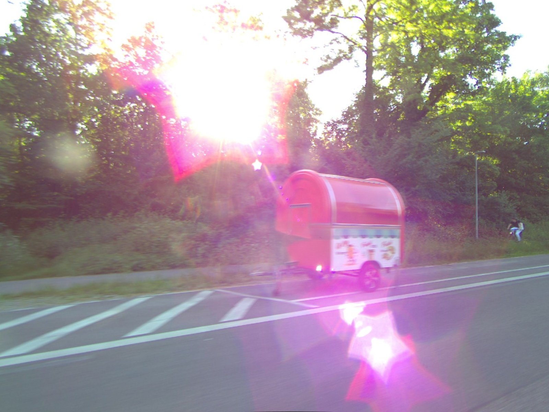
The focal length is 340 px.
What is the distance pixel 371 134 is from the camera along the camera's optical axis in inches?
584

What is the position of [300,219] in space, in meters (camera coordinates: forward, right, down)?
(7.01, 0.55, 0.27)

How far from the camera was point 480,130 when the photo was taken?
61.9 feet

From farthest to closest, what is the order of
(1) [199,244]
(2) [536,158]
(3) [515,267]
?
(2) [536,158] → (1) [199,244] → (3) [515,267]

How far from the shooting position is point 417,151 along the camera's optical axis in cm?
1805

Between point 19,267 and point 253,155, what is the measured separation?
9.08 meters

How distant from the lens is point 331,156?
17775 mm

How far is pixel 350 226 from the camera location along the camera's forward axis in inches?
262

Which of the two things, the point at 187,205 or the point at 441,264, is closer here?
the point at 441,264

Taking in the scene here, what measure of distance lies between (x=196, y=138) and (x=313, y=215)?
22945 millimetres

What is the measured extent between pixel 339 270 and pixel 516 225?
56.6 ft

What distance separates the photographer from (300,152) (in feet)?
54.3

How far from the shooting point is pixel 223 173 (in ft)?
47.2

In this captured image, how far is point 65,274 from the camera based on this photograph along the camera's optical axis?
9487 mm

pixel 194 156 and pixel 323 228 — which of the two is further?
pixel 194 156

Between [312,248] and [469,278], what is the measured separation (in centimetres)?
427

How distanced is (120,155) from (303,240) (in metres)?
19.6

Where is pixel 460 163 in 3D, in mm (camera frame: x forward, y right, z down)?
(20905, 11891, -2625)

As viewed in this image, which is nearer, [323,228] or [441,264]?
[323,228]

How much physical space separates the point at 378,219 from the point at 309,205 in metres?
1.55

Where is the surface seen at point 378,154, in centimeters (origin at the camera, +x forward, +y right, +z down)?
(1623, 509, -242)

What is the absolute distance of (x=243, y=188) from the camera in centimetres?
1284

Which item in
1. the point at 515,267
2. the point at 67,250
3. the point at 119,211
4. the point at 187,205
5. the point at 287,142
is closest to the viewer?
the point at 515,267
